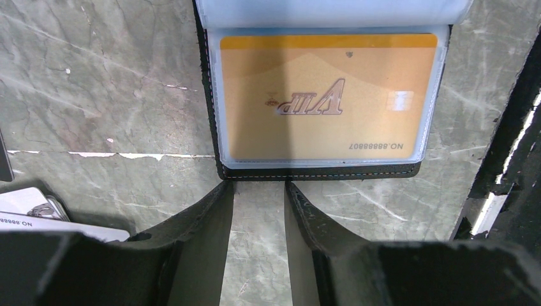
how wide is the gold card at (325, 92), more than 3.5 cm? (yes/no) yes
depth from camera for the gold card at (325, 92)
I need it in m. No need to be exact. 0.12
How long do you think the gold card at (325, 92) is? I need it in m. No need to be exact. 0.09
